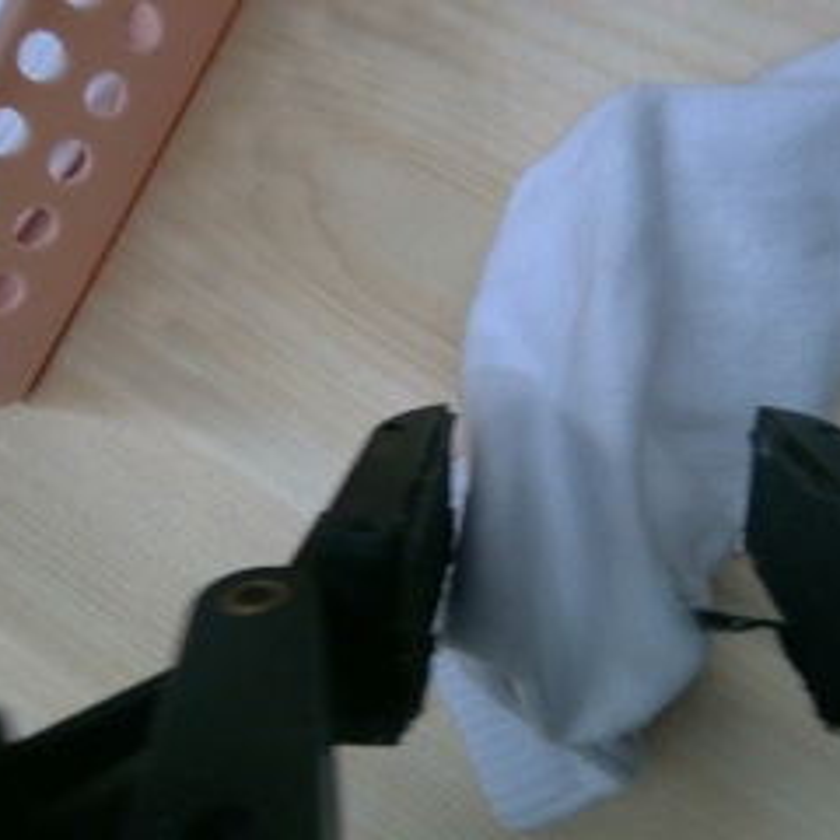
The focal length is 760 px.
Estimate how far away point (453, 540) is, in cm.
9.9
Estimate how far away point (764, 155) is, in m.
0.107
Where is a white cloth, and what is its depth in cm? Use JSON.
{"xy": [719, 218], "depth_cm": 12.0}
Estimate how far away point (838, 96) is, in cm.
10.8
